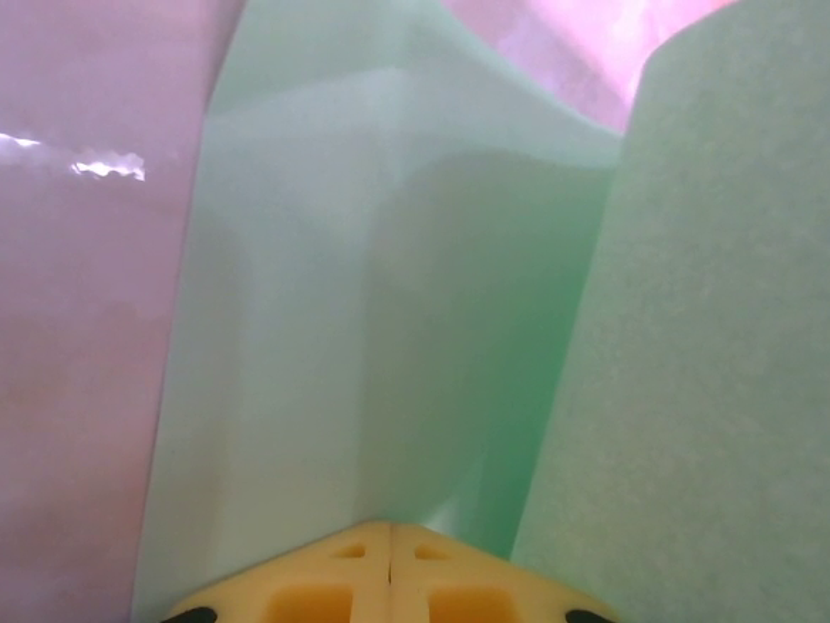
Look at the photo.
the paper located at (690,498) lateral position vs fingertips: Right by 3 centimetres.
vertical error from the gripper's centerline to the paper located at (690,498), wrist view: Up by 3 centimetres.
